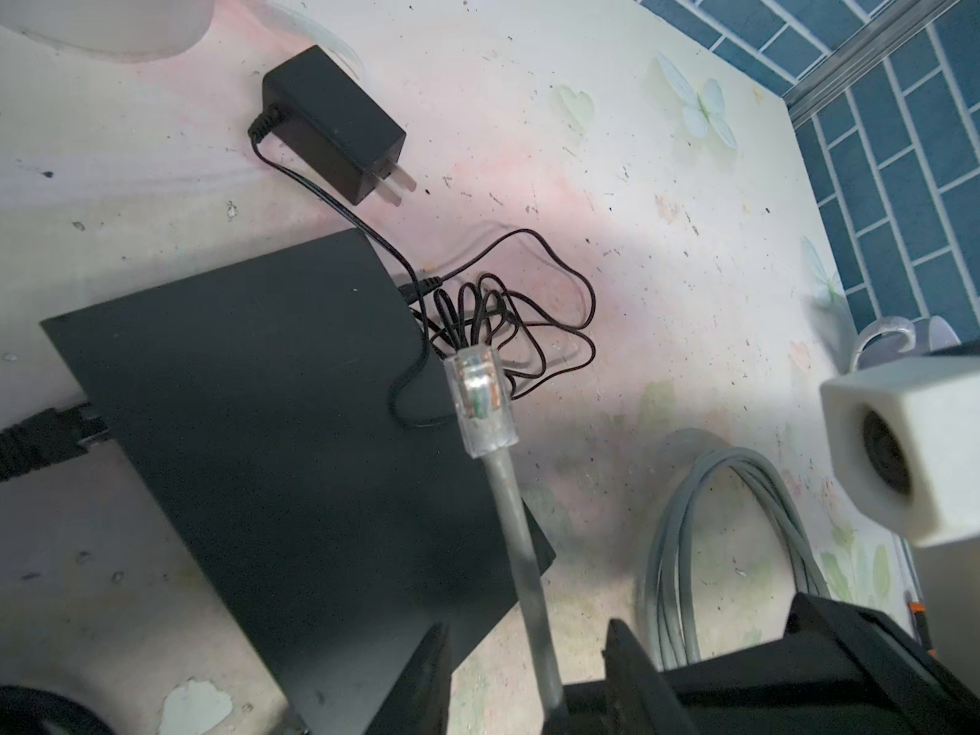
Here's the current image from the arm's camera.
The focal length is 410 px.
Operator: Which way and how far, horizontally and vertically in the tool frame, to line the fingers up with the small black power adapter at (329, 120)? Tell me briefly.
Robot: It's 0.082 m to the left and 0.109 m up.
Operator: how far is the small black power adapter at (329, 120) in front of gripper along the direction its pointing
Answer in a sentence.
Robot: The gripper's remaining advance to be level with the small black power adapter at (329, 120) is 0.149 m.
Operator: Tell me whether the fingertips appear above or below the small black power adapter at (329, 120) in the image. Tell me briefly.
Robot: The fingertips appear below the small black power adapter at (329, 120) in the image.
